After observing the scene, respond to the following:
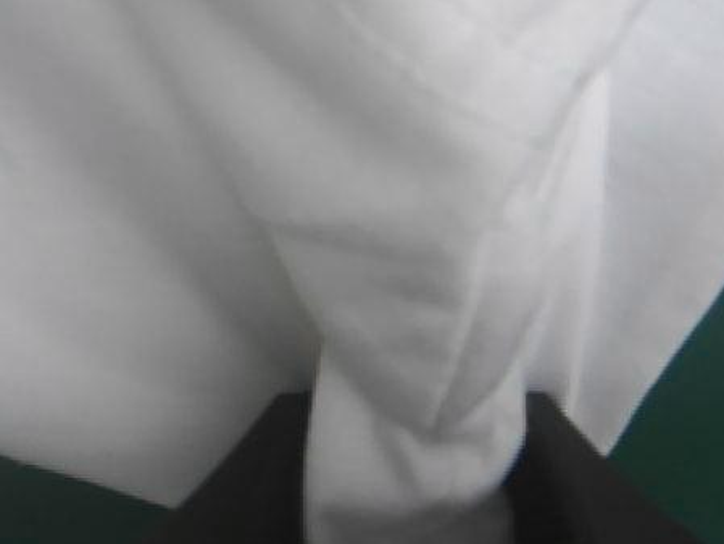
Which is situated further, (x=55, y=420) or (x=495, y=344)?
(x=55, y=420)

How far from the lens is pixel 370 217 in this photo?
0.093 metres

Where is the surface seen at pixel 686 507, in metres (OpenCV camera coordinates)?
(0.051, 0.037, 0.126)

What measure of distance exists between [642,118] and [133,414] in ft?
0.283

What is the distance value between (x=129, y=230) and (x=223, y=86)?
0.030 meters

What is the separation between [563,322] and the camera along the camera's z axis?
10.9 centimetres

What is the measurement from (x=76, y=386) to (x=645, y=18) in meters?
0.097

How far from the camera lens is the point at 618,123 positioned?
0.100 metres

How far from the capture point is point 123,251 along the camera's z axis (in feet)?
0.382

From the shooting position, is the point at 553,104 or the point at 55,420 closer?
the point at 553,104

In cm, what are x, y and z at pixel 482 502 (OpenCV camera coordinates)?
(1.6, 3.0, 10.5)

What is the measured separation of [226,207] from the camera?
0.365ft

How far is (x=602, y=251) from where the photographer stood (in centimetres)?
10.7

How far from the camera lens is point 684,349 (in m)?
0.115

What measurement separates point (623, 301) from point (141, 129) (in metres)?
0.070

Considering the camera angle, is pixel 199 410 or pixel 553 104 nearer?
pixel 553 104

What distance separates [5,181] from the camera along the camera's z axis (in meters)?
0.114
